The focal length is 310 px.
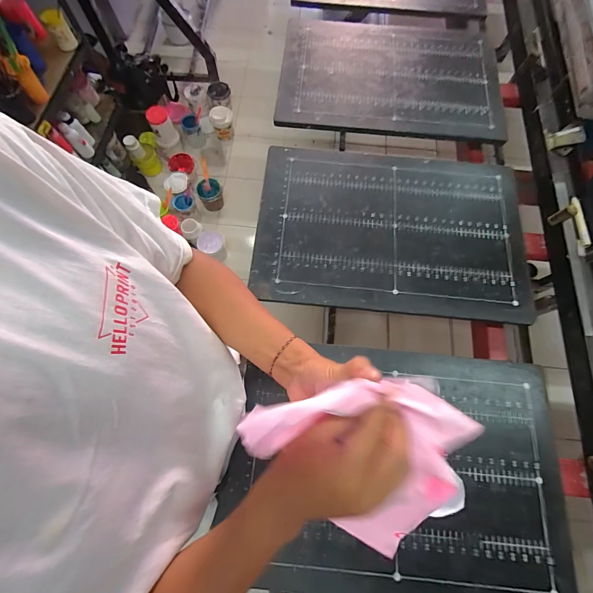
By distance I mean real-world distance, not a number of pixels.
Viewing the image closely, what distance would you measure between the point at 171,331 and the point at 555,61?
121.6 centimetres

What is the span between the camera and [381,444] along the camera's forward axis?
23.7 centimetres

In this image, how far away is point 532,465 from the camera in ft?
1.760

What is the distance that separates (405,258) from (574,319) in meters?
0.359

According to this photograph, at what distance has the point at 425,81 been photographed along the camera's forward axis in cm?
79.4

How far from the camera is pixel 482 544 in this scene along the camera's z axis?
0.497 meters

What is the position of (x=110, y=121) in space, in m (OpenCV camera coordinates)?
(-0.870, -0.821, 1.437)

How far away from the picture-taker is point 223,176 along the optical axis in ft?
5.350

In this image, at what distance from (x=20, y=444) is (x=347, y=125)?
0.823m

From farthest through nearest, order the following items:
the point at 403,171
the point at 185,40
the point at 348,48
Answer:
the point at 185,40, the point at 348,48, the point at 403,171

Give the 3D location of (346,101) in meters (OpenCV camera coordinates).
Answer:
(0.128, -0.498, 0.782)

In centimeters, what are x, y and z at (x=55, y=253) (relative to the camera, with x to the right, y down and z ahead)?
(-16.4, -2.9, 20.8)

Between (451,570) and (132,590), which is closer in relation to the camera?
(132,590)

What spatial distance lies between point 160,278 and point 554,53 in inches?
47.43

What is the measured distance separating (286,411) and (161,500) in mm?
182

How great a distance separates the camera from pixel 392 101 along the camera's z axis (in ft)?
2.554

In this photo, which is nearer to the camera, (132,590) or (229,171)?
(132,590)

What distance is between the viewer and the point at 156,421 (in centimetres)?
29.0

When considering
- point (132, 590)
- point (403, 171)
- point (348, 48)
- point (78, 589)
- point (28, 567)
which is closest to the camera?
point (28, 567)

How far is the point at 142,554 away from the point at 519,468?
59.4cm

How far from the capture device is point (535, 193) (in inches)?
33.05

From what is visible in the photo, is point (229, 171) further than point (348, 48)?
Yes

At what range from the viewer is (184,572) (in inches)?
11.12
